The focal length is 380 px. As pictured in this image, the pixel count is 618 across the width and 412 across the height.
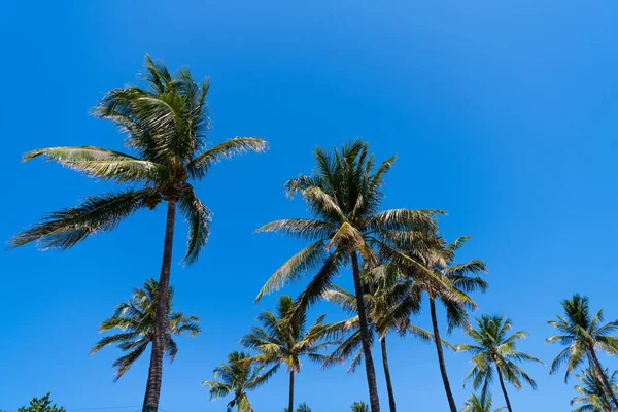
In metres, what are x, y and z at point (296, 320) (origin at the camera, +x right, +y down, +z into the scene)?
(-0.48, 4.29, 14.22)

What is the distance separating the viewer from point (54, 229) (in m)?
9.83

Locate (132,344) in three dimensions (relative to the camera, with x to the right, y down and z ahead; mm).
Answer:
(-10827, 8491, 23328)

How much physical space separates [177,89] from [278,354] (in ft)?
61.5

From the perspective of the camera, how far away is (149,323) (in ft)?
73.8

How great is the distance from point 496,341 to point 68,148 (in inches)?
1112

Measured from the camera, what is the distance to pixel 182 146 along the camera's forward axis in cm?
1130

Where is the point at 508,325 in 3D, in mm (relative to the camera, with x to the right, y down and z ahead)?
(14212, 8557, 27141)

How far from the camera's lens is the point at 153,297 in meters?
23.7

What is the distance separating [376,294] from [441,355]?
13.4 ft

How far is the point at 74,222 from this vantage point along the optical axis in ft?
33.4

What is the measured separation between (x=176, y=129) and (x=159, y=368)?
20.9 feet

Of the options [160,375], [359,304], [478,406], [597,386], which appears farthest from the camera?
[597,386]

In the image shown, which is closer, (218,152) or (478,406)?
(218,152)

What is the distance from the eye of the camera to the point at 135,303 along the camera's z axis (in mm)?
22906

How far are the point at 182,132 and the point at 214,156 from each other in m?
1.28

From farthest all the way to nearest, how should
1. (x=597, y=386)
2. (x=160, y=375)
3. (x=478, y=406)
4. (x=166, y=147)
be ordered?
(x=597, y=386)
(x=478, y=406)
(x=166, y=147)
(x=160, y=375)

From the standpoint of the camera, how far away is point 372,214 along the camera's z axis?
14688 millimetres

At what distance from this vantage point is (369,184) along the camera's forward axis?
14.8 m

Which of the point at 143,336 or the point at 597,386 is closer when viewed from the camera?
the point at 143,336

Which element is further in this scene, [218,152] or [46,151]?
[218,152]

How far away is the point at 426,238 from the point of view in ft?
44.8

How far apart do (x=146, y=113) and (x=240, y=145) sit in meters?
2.79
